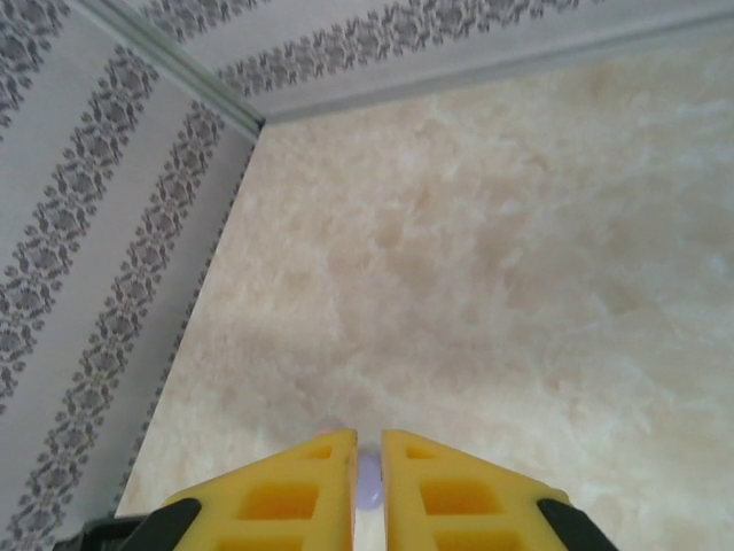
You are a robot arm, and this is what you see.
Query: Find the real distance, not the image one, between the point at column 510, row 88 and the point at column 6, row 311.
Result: 70.2 cm
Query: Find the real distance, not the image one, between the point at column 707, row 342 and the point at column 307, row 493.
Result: 35.6 cm
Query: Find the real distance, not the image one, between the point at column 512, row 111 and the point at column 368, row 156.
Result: 19.4 cm
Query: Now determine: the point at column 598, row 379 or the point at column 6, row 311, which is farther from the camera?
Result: the point at column 6, row 311
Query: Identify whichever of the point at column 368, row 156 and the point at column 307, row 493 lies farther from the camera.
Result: the point at column 368, row 156
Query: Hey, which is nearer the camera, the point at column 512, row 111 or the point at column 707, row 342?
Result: the point at column 707, row 342
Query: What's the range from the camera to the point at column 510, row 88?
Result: 50.4 cm
